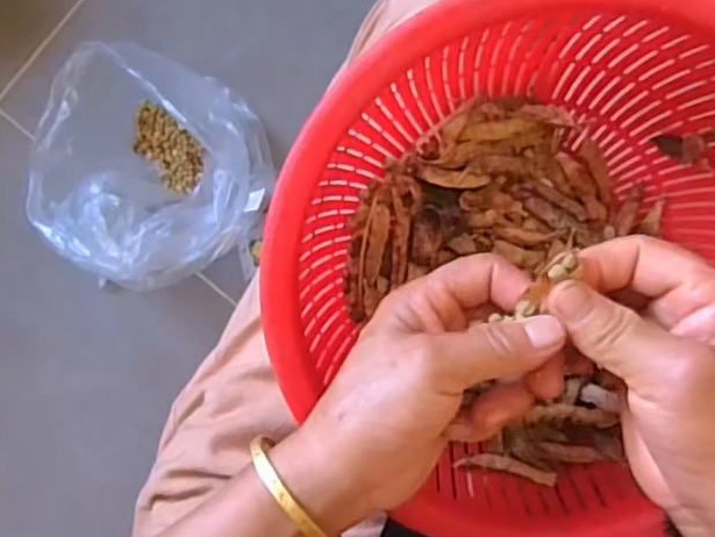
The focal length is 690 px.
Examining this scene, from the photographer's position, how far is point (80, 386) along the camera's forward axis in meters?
0.773

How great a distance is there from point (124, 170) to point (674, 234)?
597 mm

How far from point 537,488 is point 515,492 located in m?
0.012

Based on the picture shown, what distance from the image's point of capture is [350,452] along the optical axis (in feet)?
0.890

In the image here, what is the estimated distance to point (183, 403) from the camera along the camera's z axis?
0.411m

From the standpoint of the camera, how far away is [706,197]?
0.374m

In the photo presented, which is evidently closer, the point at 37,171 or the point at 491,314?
the point at 491,314

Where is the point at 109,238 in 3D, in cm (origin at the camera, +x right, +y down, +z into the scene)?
(-23.3, -2.8, 62.0)

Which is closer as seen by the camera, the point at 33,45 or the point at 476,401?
the point at 476,401

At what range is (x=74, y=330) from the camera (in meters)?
0.774

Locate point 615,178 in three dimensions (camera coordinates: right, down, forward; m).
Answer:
(0.136, -0.048, 0.391)

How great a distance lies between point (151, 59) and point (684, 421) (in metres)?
0.626

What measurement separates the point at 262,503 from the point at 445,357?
9.4cm

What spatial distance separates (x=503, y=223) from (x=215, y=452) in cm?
20.1

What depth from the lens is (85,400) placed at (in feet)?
2.536

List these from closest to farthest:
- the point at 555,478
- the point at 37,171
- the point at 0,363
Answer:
1. the point at 555,478
2. the point at 37,171
3. the point at 0,363

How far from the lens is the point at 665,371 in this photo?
0.264m

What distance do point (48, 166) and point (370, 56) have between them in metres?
0.529

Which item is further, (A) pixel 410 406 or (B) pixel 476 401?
(B) pixel 476 401

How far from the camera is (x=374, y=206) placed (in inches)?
14.56

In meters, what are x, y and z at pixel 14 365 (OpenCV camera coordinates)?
(-0.412, 0.116, 0.781)

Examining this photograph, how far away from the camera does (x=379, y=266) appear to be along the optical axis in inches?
14.86

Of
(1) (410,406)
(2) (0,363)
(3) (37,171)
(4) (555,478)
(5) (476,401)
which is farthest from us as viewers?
(2) (0,363)
